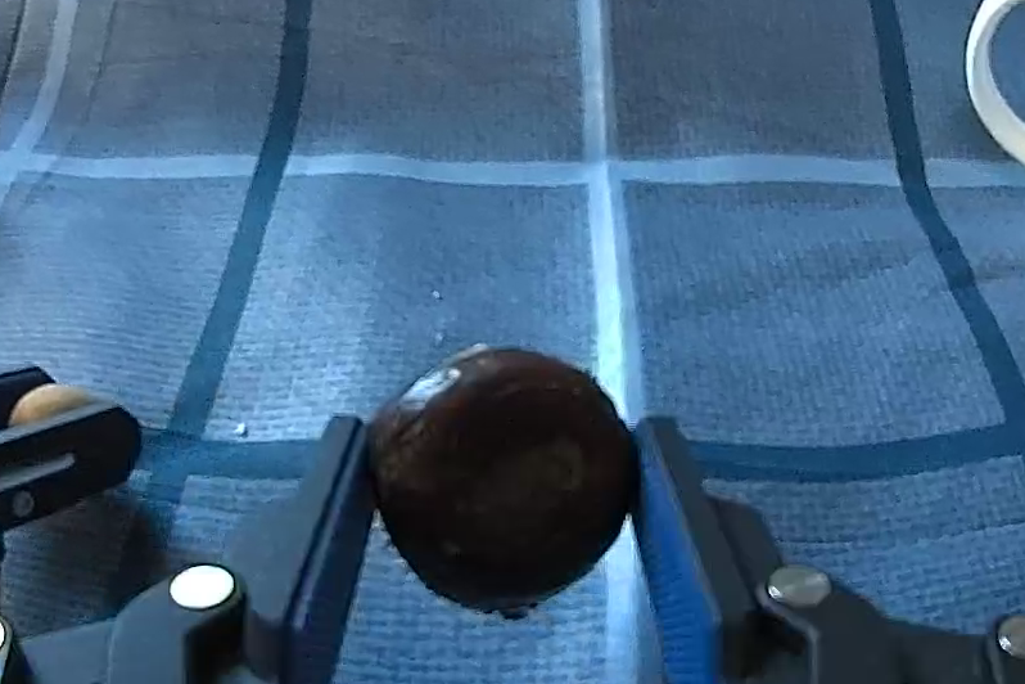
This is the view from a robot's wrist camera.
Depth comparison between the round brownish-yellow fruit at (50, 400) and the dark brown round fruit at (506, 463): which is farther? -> My answer is the round brownish-yellow fruit.
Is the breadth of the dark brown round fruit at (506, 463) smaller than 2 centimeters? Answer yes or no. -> No.
